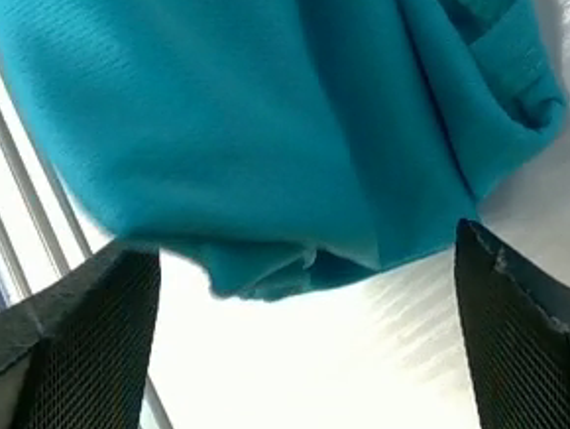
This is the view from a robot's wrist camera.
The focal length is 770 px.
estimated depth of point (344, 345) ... 8.0 inches.
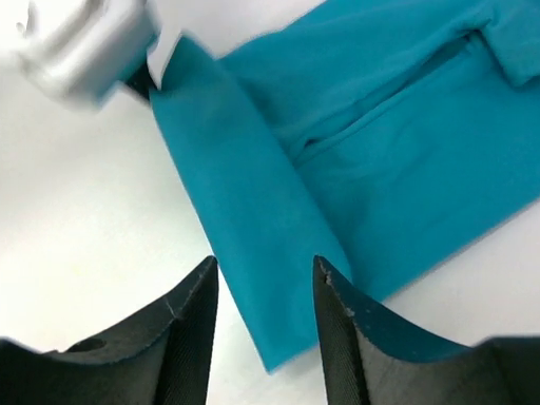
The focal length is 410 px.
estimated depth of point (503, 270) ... 9.8 inches.
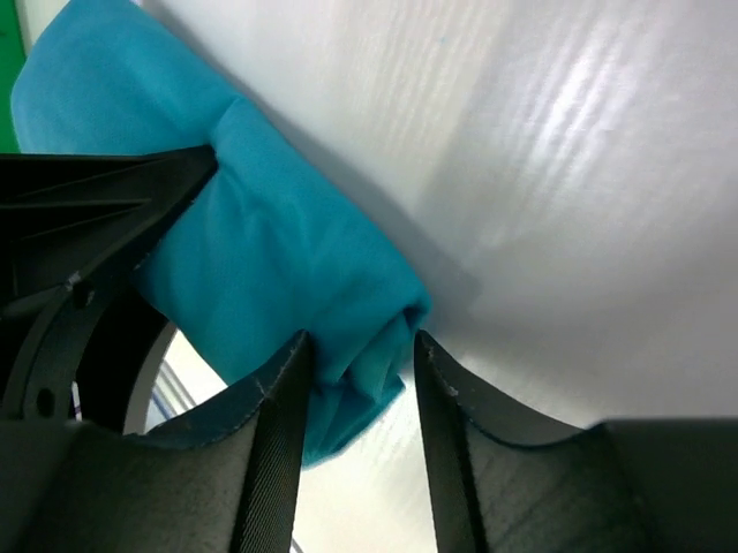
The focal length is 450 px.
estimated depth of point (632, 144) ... 3.7 inches.
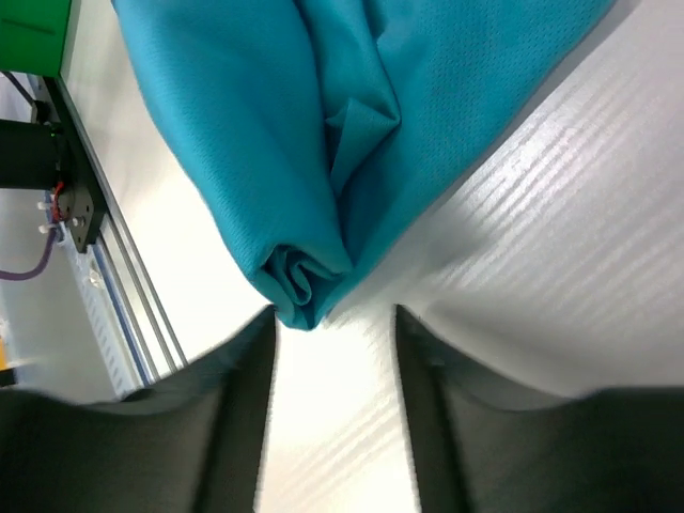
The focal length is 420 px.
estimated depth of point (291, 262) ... 5.8 inches.
